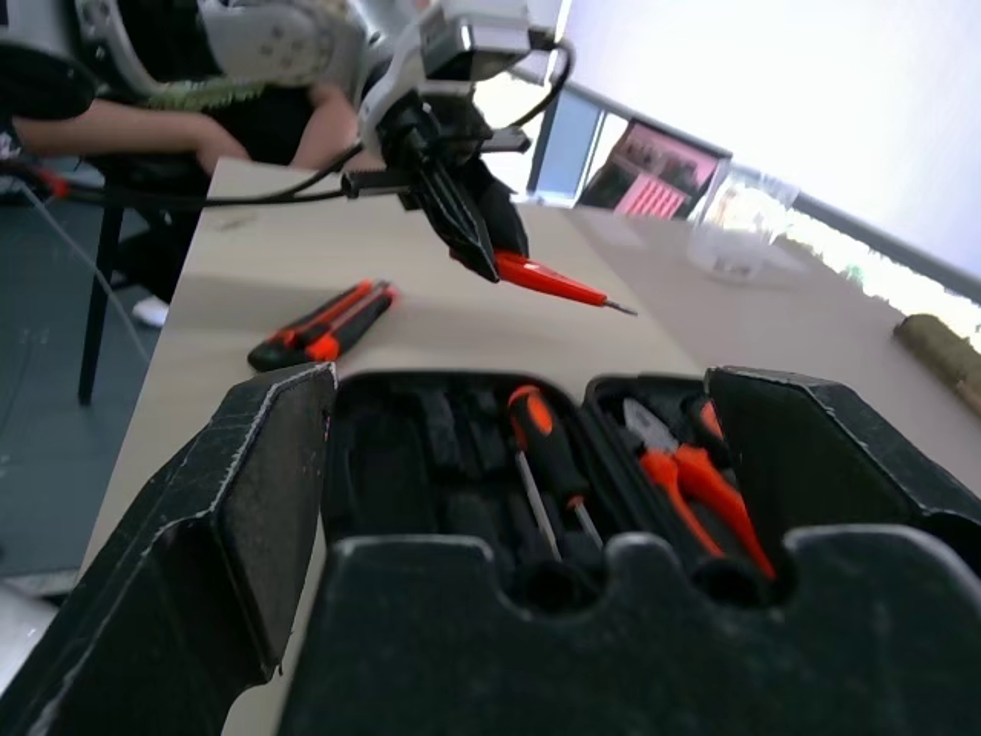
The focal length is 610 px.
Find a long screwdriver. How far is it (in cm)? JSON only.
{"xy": [543, 440], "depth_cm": 31.4}
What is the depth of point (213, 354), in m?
0.35
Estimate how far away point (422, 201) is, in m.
0.34
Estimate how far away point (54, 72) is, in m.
0.29
